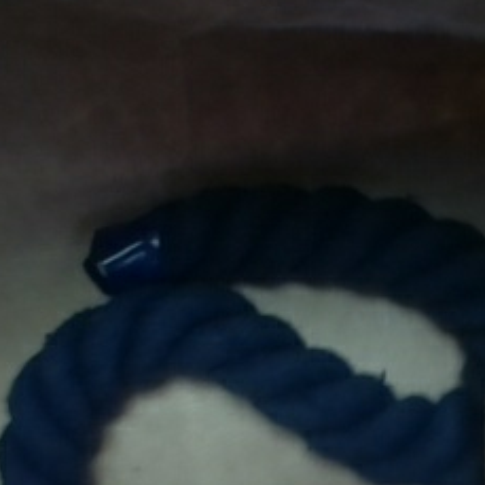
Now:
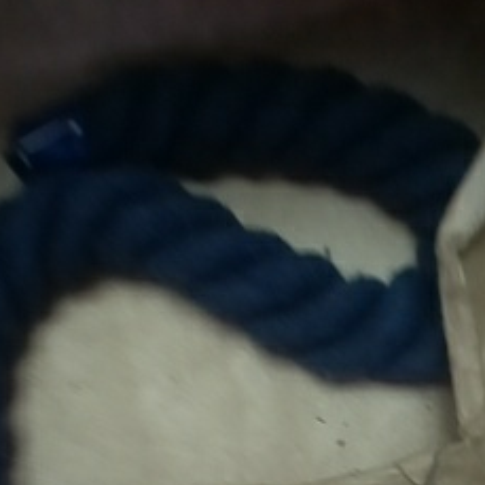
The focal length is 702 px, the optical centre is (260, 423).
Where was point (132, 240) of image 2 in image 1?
[203, 356]
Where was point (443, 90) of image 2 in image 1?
out of view
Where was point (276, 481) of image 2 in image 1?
out of view
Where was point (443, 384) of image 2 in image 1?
out of view
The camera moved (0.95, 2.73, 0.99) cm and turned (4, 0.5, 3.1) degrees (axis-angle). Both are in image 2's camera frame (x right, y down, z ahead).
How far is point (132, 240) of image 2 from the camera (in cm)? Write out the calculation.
In image 1: (203, 356)
Lens distortion: small
Corrected for the turn = (203, 356) rotated by (-4, -0.5, -3.1) degrees = (195, 408)
Shift in y = 408 − 240 = 168 px
Pixels from centre = 408 − 423 = -15 px
Depth = (focal length × move down − pixels from centre × move ahead) / shift = (702 × 2.73 − (-15) × 0.99) / 168 = (1916.46 − (-14.85)) / 168 = 1931.31 / 168 = 11.5 cm
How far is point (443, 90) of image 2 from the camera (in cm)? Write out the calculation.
In image 1: out of view, so can't triangulate
Estimated depth ≈ 12.6 cm
